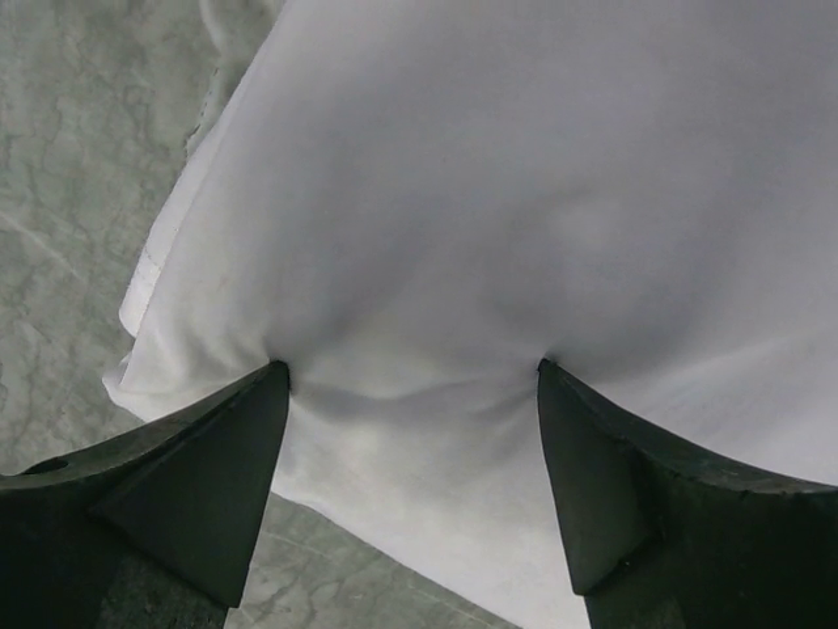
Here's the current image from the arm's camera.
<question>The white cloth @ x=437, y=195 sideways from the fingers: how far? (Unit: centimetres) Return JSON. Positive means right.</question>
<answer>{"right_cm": 0.7}</answer>
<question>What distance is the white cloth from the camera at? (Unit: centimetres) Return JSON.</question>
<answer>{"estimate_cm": 12.4}</answer>
